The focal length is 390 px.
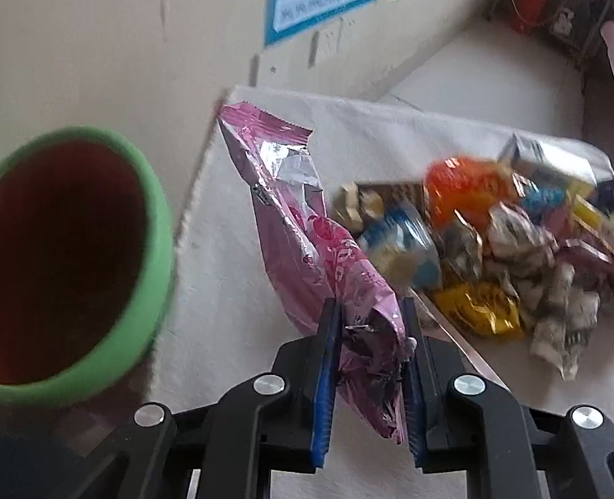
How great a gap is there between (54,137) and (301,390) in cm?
35.2

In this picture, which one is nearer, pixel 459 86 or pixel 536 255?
pixel 536 255

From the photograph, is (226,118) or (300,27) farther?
(300,27)

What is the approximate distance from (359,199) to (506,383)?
0.638 feet

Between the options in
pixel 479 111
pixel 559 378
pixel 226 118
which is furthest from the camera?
pixel 479 111

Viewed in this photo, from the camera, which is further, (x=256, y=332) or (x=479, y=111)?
(x=479, y=111)

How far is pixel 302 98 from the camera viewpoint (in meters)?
0.421

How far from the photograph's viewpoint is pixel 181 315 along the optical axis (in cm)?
26.9

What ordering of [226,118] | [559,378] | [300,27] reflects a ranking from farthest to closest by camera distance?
[300,27]
[559,378]
[226,118]

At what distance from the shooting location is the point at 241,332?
0.270 metres

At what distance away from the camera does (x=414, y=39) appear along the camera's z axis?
115.0 centimetres

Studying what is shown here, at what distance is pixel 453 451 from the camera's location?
64 mm

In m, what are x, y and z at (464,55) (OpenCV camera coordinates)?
(0.685, -0.866, 1.476)

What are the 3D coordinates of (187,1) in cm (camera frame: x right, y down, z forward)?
(-16.0, -29.5, 39.2)

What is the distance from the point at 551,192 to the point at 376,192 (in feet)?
0.543

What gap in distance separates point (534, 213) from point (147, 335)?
333 mm

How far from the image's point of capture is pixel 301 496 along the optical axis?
21.2cm

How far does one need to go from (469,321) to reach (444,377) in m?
0.198

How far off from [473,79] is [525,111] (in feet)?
0.829

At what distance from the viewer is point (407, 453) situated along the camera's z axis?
0.233 meters

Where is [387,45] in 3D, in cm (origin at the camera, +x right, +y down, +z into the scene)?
(21.7, -58.6, 99.6)

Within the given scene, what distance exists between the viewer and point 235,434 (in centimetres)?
6.7

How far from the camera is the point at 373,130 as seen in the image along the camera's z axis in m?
0.406
